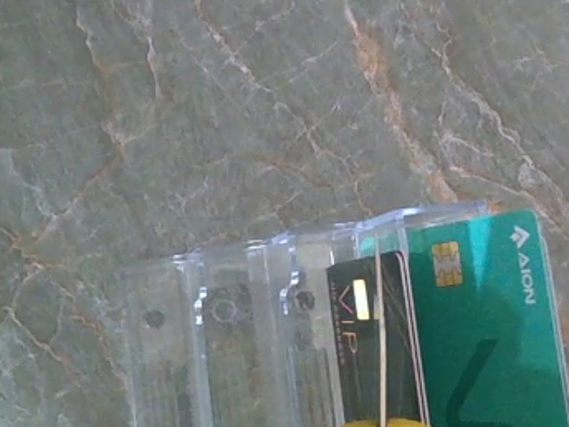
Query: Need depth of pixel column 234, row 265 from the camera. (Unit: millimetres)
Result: That's 245 mm.
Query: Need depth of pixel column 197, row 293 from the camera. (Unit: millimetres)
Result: That's 243 mm.
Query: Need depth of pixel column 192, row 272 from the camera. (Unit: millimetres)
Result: That's 244 mm.
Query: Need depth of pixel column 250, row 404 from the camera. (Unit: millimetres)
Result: That's 239 mm.
